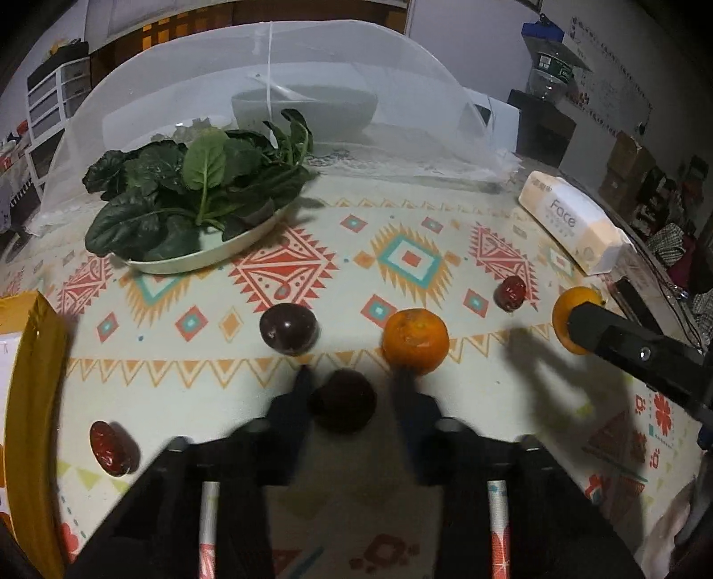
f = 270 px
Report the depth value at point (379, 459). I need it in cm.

The camera is 11 centimeters from point (379, 459).

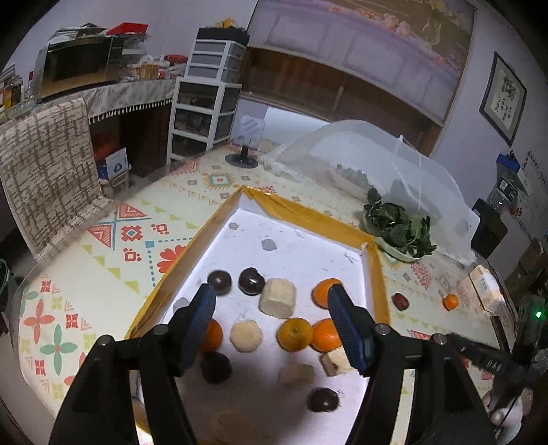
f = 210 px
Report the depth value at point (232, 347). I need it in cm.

The camera is 17 centimeters from point (232, 347).

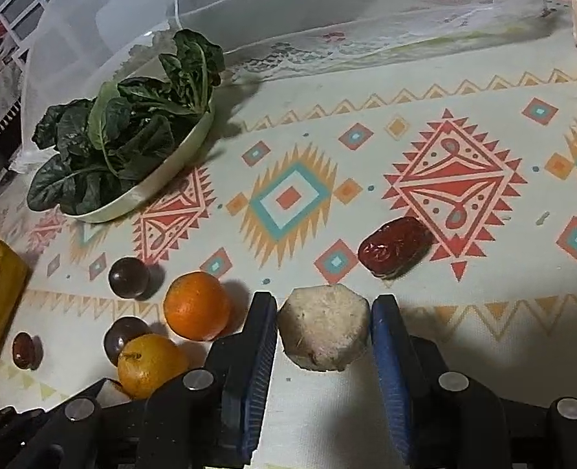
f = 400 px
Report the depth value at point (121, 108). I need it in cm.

The camera is 26 centimeters from point (121, 108).

